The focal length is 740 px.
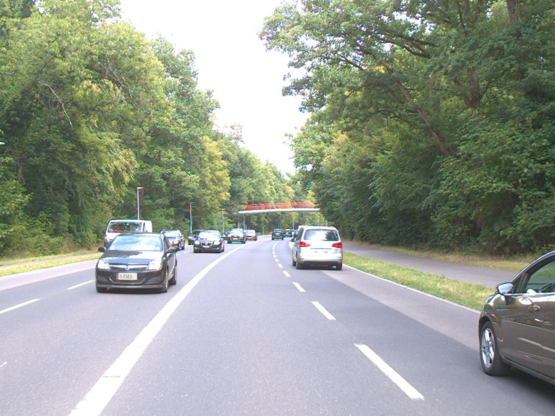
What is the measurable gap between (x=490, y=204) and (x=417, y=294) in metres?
16.4

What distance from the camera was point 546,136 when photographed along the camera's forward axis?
31719 mm

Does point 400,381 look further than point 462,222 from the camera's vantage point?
No

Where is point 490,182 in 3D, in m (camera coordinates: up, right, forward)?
(0.98, 8.56, 30.05)

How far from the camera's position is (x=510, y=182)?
98.6 feet

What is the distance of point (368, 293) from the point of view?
18432mm

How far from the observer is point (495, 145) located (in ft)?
97.1

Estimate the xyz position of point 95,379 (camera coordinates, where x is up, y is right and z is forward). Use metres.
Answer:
(-1.69, -1.89, 7.51)

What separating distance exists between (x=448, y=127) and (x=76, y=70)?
21.1 meters

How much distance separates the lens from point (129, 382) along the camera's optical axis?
24.8ft

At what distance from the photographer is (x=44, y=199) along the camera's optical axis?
169 feet

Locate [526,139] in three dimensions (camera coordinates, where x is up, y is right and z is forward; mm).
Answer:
(2635, 10131, 30434)

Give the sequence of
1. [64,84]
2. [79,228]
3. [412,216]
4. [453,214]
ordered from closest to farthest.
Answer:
[453,214]
[64,84]
[412,216]
[79,228]

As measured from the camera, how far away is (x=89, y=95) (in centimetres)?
4777

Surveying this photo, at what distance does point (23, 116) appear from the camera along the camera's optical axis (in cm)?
4164

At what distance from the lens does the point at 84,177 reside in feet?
161

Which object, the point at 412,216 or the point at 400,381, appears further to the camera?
the point at 412,216

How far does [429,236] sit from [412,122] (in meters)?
7.98

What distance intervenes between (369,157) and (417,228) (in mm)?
6789

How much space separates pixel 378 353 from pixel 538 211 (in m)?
21.6

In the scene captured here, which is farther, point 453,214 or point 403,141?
point 403,141

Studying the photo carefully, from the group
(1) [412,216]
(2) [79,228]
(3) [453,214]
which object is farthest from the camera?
(2) [79,228]

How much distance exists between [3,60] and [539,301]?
37533 millimetres
